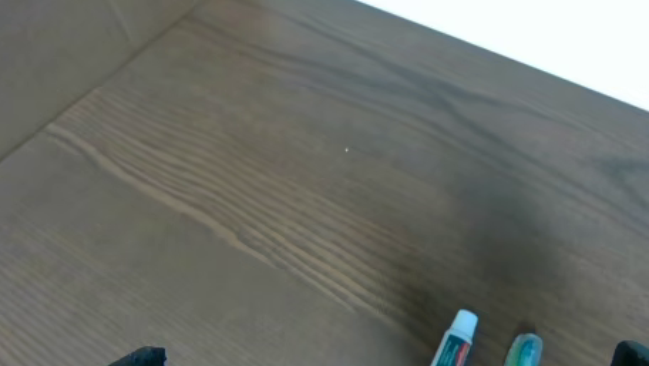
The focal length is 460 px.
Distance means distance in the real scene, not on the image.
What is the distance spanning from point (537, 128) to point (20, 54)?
1.661 feet

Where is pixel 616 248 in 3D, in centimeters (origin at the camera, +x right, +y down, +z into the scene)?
(25.9, 5.8, 37.9)

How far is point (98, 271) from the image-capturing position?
412 millimetres

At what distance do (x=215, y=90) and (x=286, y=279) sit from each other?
9.53 inches

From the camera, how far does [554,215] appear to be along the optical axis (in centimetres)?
40.3

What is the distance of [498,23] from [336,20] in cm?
19.5

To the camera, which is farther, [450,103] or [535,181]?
[450,103]

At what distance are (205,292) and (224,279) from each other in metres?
0.018

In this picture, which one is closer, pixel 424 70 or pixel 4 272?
pixel 4 272

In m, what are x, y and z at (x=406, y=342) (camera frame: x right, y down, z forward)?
(0.064, 0.125, 0.352)

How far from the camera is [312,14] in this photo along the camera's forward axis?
23.26 inches

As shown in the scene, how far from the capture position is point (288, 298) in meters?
0.381

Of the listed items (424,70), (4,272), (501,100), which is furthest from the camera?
(424,70)

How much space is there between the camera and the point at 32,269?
41.9 centimetres

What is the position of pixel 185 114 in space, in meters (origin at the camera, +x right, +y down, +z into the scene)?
(-0.143, -0.071, 0.509)

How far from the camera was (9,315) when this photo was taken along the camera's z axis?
15.63 inches

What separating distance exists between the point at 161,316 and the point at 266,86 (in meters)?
0.265

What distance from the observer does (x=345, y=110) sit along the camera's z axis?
0.495 meters

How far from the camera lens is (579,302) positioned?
1.166 feet

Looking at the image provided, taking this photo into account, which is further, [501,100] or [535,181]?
[501,100]

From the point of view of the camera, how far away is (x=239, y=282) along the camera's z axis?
1.291 ft

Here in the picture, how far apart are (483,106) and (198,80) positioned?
1.030 feet

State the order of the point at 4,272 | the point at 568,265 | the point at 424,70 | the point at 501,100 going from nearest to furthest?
1. the point at 568,265
2. the point at 4,272
3. the point at 501,100
4. the point at 424,70
